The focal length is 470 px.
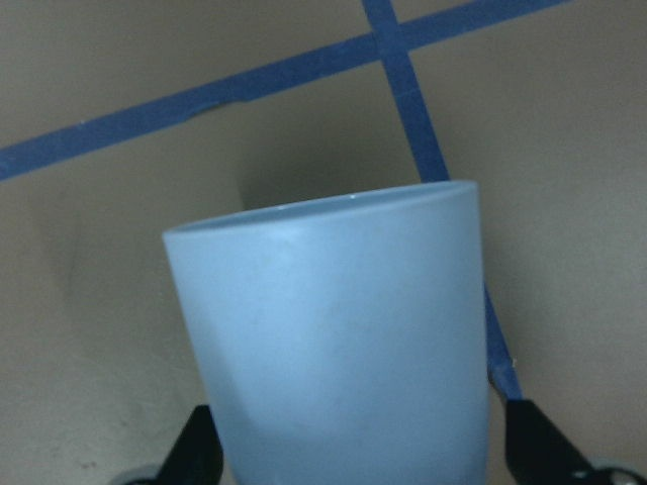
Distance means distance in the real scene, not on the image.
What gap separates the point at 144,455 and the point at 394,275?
4.83 inches

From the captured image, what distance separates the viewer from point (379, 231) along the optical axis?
0.301ft

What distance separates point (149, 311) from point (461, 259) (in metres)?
0.106

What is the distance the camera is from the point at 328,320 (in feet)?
0.300

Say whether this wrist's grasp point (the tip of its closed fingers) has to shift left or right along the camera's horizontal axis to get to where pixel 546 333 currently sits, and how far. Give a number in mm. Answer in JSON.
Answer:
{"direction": "right", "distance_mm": 70}

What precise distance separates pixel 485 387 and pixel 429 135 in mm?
89

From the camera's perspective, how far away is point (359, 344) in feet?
0.306

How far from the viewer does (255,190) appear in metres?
0.165

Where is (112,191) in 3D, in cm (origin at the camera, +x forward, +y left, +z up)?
(16.1, 7.3, 1.8)

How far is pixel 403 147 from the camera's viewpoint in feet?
0.557

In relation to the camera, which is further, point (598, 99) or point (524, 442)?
point (598, 99)

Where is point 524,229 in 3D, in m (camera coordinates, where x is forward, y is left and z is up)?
(0.174, -0.074, 0.005)

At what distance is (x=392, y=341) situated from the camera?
0.096 metres

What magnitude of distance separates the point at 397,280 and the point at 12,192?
0.138 m

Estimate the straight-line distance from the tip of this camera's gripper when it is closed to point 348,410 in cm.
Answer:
6.9

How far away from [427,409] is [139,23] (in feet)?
0.503

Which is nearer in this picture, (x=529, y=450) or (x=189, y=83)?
(x=529, y=450)

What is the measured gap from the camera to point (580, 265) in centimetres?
17.6

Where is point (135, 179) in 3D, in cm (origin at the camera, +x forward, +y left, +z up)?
(16.2, 6.5, 2.2)

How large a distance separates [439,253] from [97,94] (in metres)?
0.128

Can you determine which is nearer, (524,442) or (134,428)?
(524,442)

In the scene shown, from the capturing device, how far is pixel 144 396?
0.162m

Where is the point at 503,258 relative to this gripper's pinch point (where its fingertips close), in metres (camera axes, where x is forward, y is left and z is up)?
(0.013, -0.054, 0.053)

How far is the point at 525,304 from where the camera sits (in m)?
0.174
